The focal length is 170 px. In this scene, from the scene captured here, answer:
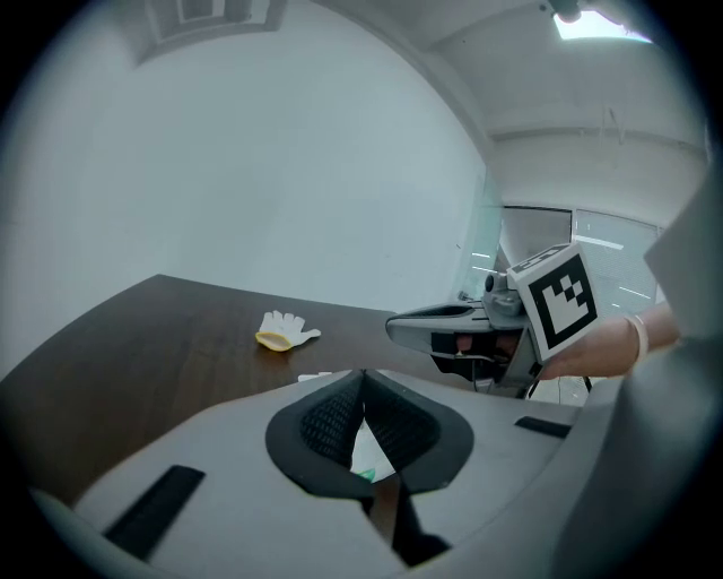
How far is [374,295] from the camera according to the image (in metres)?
1.023

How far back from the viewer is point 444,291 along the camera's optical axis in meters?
1.490

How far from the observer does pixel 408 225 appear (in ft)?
3.449

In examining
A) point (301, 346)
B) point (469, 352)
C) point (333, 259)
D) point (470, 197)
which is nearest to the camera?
point (469, 352)

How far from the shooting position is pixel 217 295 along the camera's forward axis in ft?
1.537

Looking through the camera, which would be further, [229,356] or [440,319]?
[229,356]

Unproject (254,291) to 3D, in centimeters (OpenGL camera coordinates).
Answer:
(-45.7, -1.0, -64.2)

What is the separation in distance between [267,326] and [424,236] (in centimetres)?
112.6

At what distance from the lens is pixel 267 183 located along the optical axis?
56.9 cm

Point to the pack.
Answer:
[365, 461]

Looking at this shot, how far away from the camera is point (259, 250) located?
0.621m

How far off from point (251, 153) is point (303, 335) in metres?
0.723

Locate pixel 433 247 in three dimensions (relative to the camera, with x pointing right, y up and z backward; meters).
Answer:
(0.534, 0.323, -1.249)

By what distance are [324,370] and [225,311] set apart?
13.08 inches

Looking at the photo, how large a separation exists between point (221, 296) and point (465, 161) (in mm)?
2136

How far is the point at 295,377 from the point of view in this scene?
274 mm

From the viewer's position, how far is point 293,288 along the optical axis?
0.738 metres

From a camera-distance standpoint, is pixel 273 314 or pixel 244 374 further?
pixel 273 314
